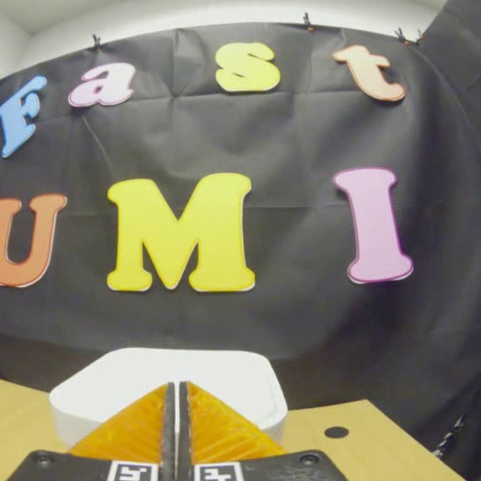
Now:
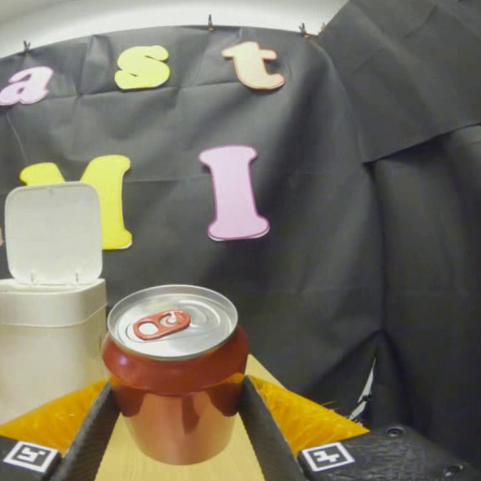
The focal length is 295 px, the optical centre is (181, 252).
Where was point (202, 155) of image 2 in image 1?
[337, 178]
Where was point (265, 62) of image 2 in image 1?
[380, 69]
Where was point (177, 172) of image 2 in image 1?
[307, 197]
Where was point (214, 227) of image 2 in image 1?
[355, 267]
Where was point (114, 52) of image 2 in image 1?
[208, 48]
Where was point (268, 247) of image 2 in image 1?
[401, 287]
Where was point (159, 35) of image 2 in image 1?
[255, 32]
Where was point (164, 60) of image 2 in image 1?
[270, 60]
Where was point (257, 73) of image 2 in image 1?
[376, 81]
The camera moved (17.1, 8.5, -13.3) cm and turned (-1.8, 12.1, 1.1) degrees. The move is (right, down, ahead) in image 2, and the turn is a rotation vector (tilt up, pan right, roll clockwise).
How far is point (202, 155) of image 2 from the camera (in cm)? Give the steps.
Same point in image 1: (337, 178)
Lens distortion: too large to triangulate
Depth by eye ~ 80.0 cm
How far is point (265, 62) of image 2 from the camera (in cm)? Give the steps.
Same point in image 1: (380, 69)
Lens distortion: too large to triangulate
Depth by eye ~ 79.6 cm
